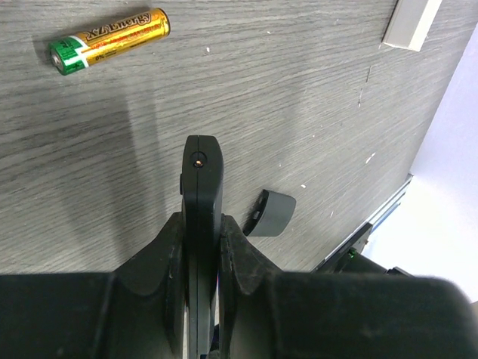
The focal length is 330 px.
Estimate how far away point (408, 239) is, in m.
0.736
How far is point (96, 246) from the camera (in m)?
0.153
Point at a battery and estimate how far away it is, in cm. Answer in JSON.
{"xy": [89, 47], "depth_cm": 10.2}
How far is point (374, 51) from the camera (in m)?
0.277
